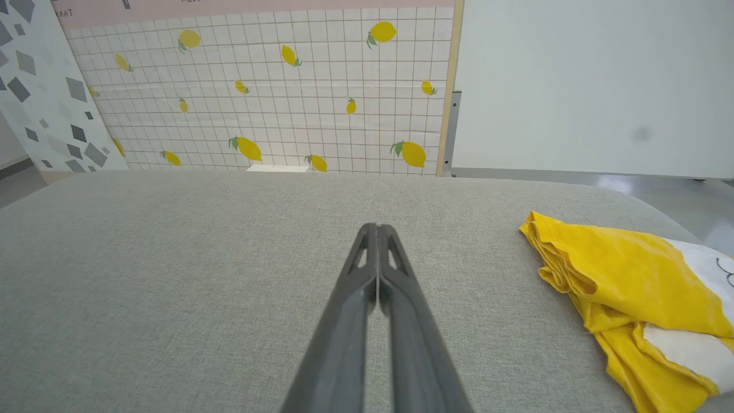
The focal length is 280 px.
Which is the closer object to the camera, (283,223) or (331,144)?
(283,223)

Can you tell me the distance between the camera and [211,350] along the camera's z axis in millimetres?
218

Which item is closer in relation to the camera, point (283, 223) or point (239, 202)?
point (283, 223)

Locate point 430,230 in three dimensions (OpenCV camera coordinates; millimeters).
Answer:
(74, 30, 332)

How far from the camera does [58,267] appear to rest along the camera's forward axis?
0.296 meters

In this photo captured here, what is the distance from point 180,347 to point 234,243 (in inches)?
4.73

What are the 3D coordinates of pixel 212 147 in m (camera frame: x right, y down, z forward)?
(-0.571, -0.215, 1.039)

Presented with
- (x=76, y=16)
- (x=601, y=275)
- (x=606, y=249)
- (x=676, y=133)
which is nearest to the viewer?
(x=601, y=275)

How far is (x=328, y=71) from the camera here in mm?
849

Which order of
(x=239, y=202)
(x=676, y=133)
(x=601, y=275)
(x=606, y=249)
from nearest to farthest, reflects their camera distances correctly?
(x=601, y=275), (x=606, y=249), (x=239, y=202), (x=676, y=133)

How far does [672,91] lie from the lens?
35.18 inches

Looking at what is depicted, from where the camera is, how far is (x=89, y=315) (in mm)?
245

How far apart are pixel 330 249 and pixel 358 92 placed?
68.7cm

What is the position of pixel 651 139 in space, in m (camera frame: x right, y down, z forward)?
(1.022, -0.239, 0.984)

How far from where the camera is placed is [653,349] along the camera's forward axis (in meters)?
0.199

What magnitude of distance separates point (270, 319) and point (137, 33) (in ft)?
3.556

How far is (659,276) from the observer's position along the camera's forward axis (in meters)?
0.235

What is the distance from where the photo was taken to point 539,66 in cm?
91.8

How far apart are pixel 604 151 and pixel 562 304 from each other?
109.6cm

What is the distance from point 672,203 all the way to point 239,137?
1601 mm

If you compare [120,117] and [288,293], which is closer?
[288,293]

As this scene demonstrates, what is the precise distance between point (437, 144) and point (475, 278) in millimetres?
716

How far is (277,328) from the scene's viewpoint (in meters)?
0.232
